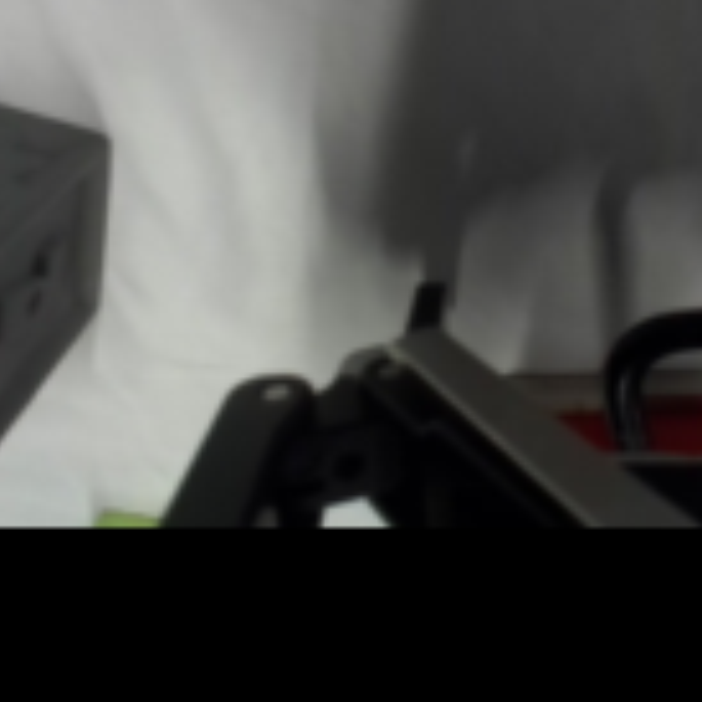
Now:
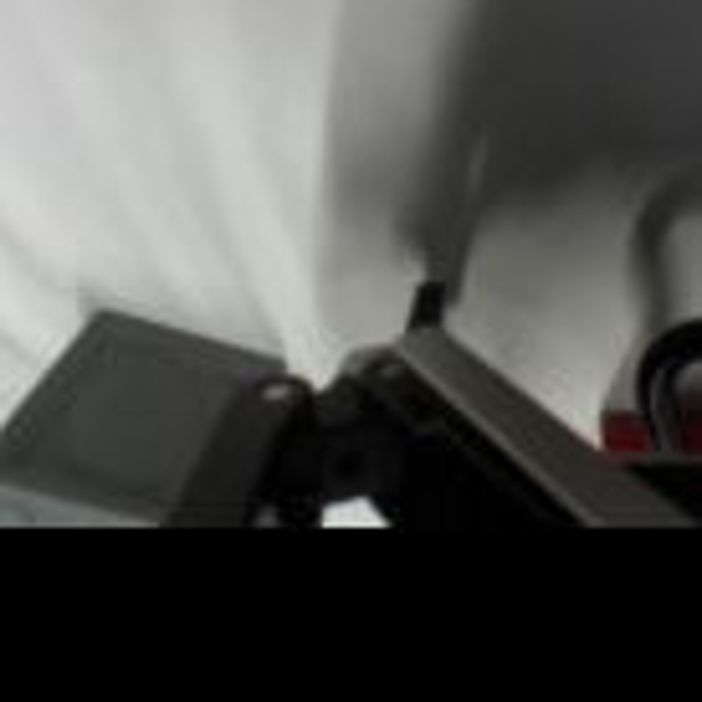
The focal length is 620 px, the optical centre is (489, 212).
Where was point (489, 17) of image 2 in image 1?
out of view
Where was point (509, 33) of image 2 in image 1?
out of view
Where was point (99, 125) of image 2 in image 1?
out of view
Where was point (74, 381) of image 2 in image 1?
out of view
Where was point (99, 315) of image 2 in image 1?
out of view
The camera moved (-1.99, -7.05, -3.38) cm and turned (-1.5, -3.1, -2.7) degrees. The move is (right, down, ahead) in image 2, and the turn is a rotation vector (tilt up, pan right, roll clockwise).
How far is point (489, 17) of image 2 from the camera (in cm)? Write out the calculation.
Match in image 1: out of view, so can't triangulate
Depth by eye ≈ 12.7 cm
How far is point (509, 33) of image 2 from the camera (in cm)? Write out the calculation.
Match in image 1: out of view, so can't triangulate
Depth by eye ≈ 12.8 cm
